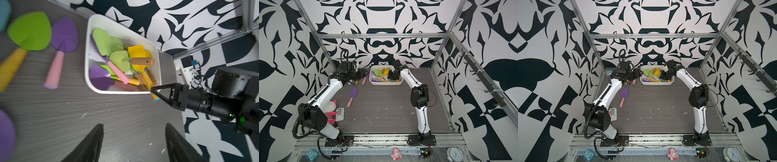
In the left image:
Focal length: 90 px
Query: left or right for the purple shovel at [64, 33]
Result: Left
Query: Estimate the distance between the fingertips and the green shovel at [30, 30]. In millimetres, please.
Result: Around 343 millimetres
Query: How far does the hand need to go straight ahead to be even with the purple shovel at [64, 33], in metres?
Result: Around 0.248 metres
